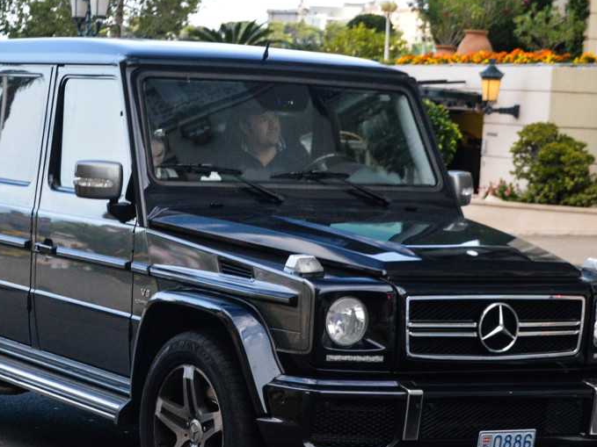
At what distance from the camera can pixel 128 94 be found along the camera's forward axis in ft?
20.6

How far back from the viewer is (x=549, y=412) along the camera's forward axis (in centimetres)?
529

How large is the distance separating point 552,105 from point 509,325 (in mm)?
18927

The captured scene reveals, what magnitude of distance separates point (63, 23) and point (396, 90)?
179ft

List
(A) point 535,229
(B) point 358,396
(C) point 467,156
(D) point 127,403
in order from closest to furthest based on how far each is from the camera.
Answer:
(B) point 358,396 < (D) point 127,403 < (A) point 535,229 < (C) point 467,156

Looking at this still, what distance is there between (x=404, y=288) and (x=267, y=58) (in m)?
1.98

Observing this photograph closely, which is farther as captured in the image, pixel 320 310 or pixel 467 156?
pixel 467 156

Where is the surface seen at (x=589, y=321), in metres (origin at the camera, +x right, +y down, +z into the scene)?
(1.15, 0.39, 5.43)

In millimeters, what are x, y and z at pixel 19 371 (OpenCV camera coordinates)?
(-1365, 723, 6635)

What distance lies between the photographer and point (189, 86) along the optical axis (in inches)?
253

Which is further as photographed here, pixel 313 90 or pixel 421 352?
pixel 313 90

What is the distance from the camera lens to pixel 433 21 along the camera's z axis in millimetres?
29786

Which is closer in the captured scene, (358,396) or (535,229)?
(358,396)

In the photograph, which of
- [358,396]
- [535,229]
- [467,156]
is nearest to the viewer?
[358,396]

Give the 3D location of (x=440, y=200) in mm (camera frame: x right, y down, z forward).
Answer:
(689, -111, 6691)

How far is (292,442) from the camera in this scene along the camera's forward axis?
4961 millimetres

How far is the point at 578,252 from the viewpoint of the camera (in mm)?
18419

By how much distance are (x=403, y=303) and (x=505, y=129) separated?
2045 cm

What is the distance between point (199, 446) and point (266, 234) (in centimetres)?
89

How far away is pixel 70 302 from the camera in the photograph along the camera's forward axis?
641 centimetres

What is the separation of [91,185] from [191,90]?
2.58ft

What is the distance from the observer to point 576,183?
74.4ft

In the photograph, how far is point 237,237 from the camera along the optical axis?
216 inches
